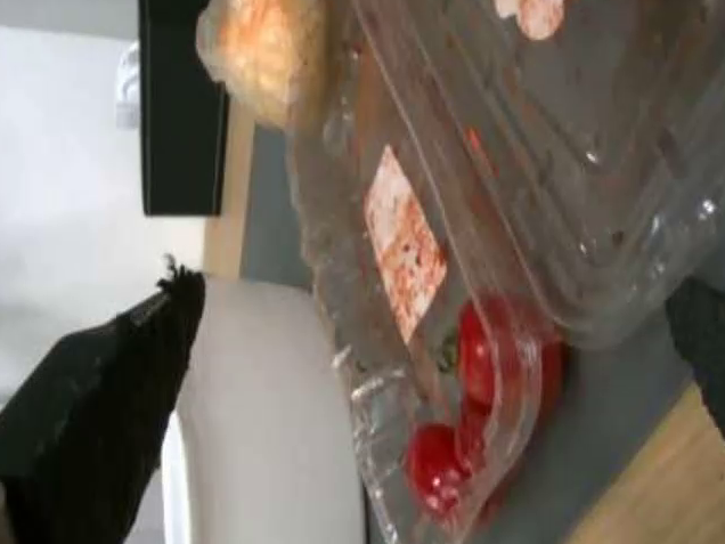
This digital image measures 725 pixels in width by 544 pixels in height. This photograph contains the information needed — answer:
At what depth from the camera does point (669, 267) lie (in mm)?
119

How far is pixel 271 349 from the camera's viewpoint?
0.298 metres

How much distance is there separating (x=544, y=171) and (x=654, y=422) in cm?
6.0

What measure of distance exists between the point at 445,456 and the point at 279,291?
0.605ft

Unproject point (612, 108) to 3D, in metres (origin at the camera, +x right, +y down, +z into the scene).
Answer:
(0.062, -0.030, 0.133)

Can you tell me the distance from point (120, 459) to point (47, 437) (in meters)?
0.017

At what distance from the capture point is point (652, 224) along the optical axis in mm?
123

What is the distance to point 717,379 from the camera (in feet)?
0.333

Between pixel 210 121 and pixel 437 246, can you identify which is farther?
pixel 210 121

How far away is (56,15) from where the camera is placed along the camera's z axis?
701 mm

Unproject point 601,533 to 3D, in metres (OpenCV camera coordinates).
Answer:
(0.063, 0.052, 0.142)

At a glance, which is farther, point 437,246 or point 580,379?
point 437,246

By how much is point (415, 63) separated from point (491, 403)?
110 mm

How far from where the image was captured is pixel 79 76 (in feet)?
2.308

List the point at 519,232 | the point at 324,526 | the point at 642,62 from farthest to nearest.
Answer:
1. the point at 324,526
2. the point at 519,232
3. the point at 642,62

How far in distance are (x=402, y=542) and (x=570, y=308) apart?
0.091 meters

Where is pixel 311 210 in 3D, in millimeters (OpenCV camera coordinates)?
(-25, -23, 283)

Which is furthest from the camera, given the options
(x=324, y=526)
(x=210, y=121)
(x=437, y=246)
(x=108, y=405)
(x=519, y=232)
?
(x=210, y=121)

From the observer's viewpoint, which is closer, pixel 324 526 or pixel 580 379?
pixel 580 379

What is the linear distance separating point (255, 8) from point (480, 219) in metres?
0.197

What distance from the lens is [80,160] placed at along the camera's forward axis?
764mm

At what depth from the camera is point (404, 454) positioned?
0.202 metres

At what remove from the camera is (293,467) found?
0.887 ft
